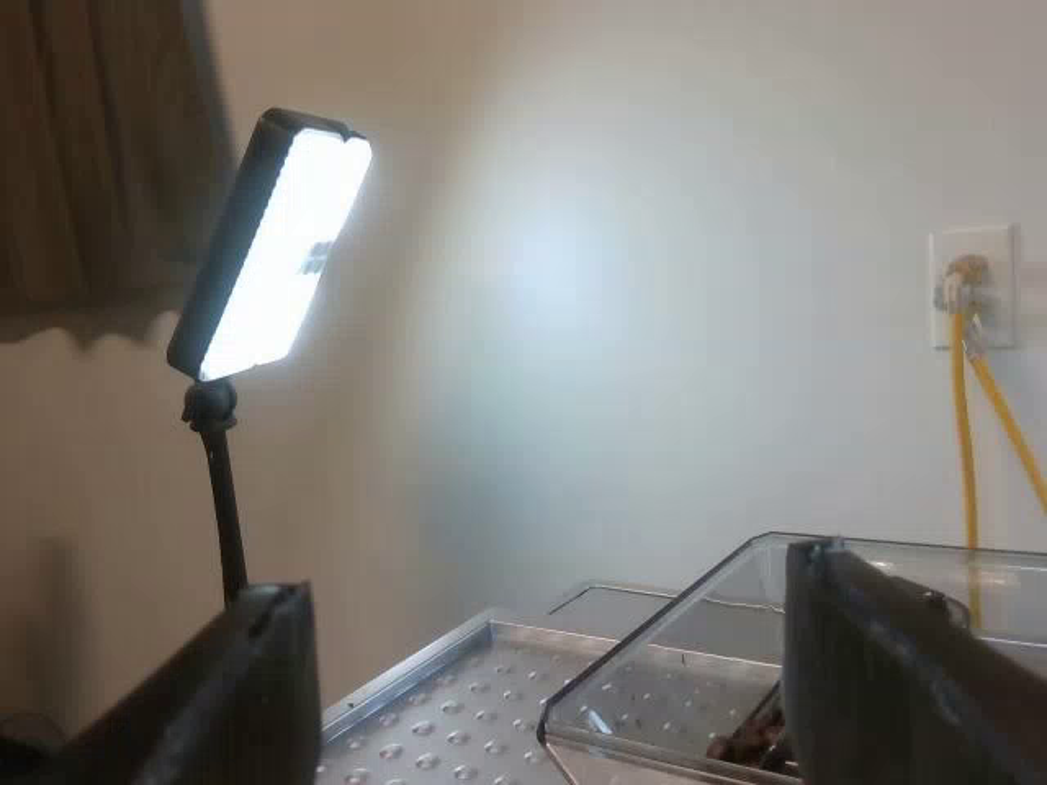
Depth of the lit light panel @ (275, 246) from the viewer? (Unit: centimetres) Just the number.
102.9

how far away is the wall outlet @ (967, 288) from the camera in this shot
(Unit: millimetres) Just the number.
989

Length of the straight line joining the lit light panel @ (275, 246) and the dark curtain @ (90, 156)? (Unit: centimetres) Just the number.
89.1

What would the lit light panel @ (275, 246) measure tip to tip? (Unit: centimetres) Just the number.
29.4

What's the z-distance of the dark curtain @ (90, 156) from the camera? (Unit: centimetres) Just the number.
172.1

